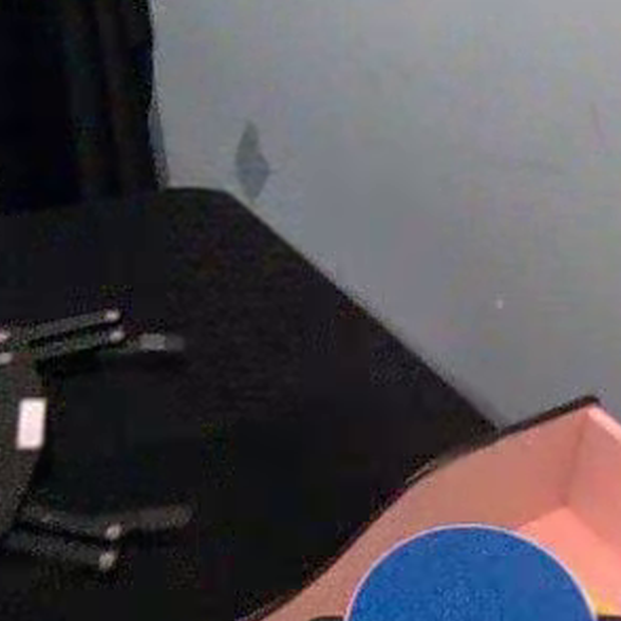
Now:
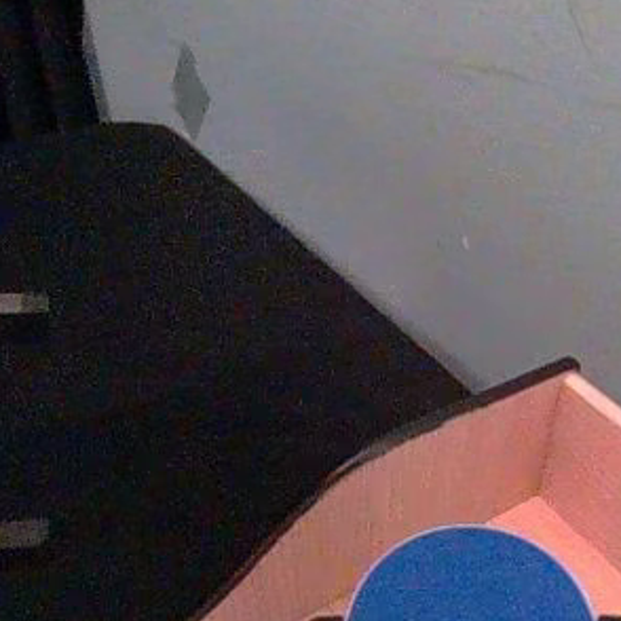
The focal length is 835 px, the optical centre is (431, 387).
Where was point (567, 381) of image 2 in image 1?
[589, 413]
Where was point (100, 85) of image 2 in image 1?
[163, 153]
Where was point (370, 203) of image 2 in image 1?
[414, 264]
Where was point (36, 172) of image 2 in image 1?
[114, 230]
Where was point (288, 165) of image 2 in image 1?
[339, 229]
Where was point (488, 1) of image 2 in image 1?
[523, 105]
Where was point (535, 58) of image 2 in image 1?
[560, 153]
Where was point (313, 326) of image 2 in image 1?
[362, 369]
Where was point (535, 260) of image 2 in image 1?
[558, 316]
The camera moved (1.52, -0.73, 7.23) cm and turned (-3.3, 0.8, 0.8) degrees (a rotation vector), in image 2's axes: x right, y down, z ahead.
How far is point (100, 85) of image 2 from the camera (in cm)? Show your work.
Match in image 1: (163, 153)
Lens distortion: small
With the camera's turn undone = (163, 153) rotated by (3.3, -0.8, -0.8) degrees = (141, 103)
Disparity in x = 141 − 100 = 41 px
Pixels from centre = 141 − 431 = -290 px
Depth = (focal length × move right − pixels from centre × move ahead) ÷ disparity = (835 × 1.52 − (-290) × 7.23) ÷ 41 = (1269.2 − (-2096.7)) ÷ 41 = 3365.9 ÷ 41 = 82.1 cm
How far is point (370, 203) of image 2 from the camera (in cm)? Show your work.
Match in image 1: (414, 264)
Lens distortion: small
With the camera's turn undone = (414, 264) rotated by (3.3, -0.8, -0.8) degrees = (400, 215)
Disparity in x = 400 − 370 = 30 px
Pixels from centre = 400 − 431 = -31 px
Depth = (focal length × move right − pixels from centre × move ahead) ÷ disparity = (835 × 1.52 − (-31) × 7.23) ÷ 30 = (1269.2 − (-224.13)) ÷ 30 = 1493.33 ÷ 30 = 49.8 cm
